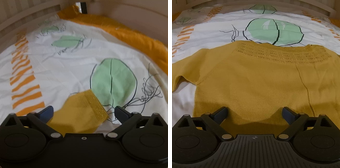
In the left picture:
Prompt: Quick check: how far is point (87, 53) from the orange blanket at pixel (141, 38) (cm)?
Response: 15.4cm

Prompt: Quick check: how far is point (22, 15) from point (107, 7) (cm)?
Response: 73.1cm

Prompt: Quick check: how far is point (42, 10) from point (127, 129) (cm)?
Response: 102.0cm

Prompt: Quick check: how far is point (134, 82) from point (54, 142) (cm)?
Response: 17.5cm

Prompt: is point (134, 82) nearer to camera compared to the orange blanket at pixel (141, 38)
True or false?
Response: true

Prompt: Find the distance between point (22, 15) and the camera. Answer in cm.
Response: 56.1cm

